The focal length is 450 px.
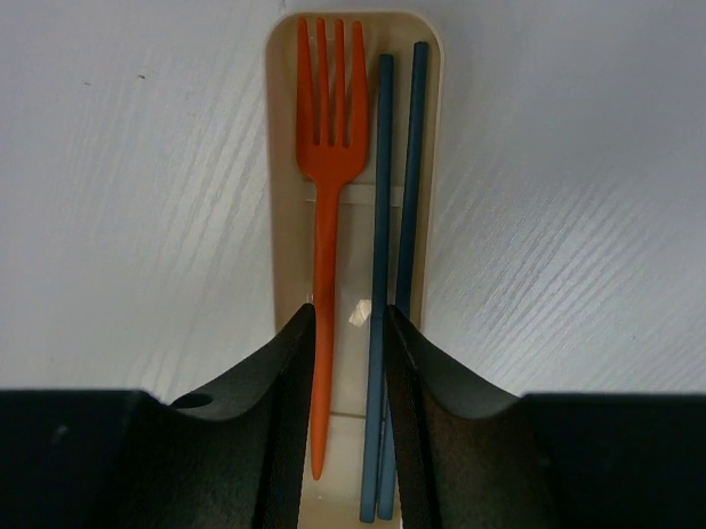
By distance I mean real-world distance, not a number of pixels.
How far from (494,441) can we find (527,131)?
0.115 metres

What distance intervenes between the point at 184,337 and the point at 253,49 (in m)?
0.113

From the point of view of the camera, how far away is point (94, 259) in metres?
0.176

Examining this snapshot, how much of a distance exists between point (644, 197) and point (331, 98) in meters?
0.102

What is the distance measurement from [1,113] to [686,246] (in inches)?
9.33

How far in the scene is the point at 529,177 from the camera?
14.0 centimetres

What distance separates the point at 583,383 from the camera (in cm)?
16.3

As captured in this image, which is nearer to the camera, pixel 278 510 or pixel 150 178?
pixel 278 510

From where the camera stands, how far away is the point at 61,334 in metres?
0.193

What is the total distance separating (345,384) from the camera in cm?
17.7

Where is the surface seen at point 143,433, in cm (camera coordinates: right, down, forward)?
(-1.7, 1.3, 3.6)

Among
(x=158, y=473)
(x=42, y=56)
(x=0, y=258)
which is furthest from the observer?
(x=0, y=258)

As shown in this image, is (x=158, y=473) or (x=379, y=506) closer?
(x=158, y=473)

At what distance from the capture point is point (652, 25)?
0.395ft

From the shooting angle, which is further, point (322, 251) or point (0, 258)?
point (0, 258)

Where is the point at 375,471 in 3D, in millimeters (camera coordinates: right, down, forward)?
(9, 86, 185)

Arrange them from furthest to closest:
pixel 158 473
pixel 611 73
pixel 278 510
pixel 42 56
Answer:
1. pixel 42 56
2. pixel 611 73
3. pixel 278 510
4. pixel 158 473

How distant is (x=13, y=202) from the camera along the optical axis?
0.173 m

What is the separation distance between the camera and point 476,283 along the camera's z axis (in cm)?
15.5

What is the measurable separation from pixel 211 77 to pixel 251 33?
0.062 feet

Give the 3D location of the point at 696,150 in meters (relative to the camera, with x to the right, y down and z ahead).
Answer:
(0.101, -0.034, 0.130)

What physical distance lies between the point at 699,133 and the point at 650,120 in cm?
1.4

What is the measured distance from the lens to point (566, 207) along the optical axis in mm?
142
